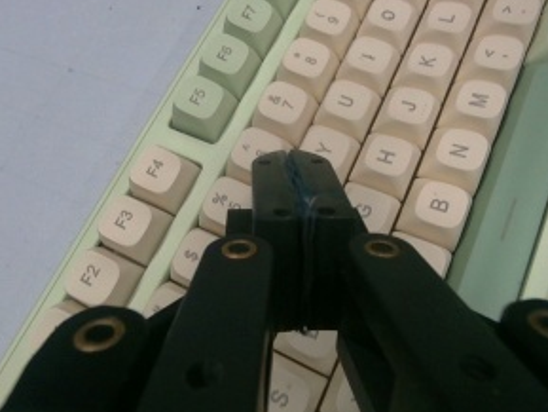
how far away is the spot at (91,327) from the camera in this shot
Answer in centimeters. 6 cm.
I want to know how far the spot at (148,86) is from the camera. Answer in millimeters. 196 mm.
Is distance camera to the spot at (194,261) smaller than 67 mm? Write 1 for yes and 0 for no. 0
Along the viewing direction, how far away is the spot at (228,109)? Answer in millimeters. 141 mm.
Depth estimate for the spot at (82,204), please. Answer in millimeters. 177 mm.
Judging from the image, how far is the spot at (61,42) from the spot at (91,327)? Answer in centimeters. 21 cm.
